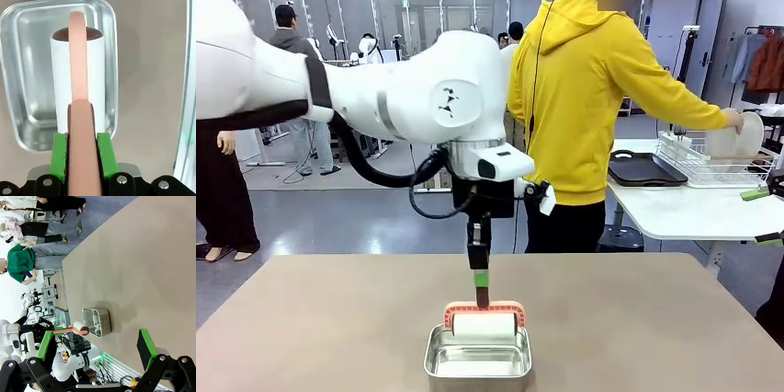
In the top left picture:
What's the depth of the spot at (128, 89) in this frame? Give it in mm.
367 millimeters
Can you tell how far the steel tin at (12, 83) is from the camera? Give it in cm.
29.0 centimeters
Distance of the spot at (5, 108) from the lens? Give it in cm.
34.6 centimeters
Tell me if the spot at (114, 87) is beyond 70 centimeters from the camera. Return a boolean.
false
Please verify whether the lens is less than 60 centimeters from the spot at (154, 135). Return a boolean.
true
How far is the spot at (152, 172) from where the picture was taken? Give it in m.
0.444 meters
